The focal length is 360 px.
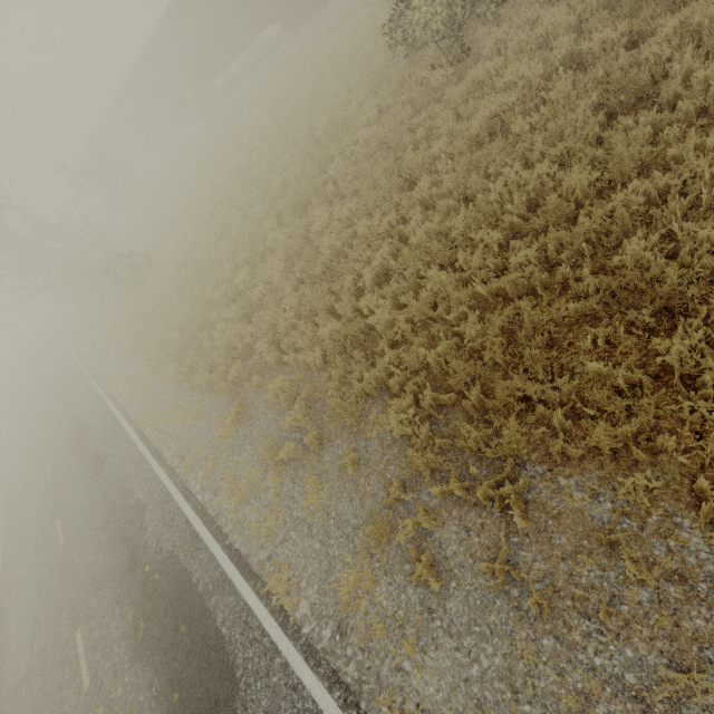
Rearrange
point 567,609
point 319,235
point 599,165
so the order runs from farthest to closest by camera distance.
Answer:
point 319,235 > point 599,165 > point 567,609

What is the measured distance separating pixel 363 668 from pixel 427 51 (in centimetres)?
1285

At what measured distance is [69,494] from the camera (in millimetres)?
12000

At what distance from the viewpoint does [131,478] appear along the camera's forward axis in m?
9.85

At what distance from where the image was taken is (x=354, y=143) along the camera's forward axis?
34.7ft

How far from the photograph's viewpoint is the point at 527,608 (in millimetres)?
3594

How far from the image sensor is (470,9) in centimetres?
920

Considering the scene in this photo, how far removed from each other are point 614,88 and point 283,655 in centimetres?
934

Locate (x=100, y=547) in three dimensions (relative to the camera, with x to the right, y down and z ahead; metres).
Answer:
(-6.52, 4.85, 9.09)

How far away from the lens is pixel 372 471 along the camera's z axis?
5398 mm

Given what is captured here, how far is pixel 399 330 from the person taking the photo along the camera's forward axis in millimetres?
6016

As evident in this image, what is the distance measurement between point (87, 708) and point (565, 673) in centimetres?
862

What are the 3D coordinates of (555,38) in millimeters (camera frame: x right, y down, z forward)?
(3644, -5862, 6570)

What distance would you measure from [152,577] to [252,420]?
3.68 meters

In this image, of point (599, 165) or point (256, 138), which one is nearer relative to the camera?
point (599, 165)

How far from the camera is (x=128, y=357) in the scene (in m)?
15.3

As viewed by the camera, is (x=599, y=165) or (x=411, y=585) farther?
(x=599, y=165)

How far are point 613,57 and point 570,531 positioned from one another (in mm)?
7256

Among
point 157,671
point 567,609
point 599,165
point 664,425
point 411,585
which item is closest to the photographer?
point 567,609

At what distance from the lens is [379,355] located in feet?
21.6
